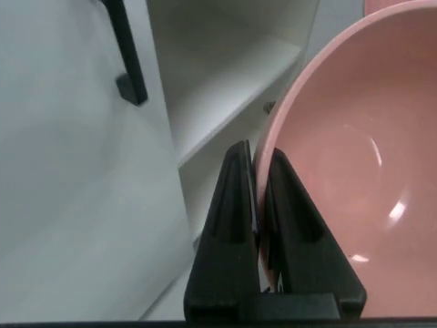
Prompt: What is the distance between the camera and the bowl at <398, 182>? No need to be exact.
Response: Estimated at 0.16 meters.

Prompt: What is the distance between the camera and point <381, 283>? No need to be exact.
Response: Estimated at 0.15 meters.

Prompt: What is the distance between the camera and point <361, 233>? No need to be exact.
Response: Estimated at 0.16 meters.

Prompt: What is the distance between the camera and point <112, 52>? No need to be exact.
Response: Estimated at 0.21 meters.

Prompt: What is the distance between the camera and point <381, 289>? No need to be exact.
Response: Estimated at 0.15 meters.

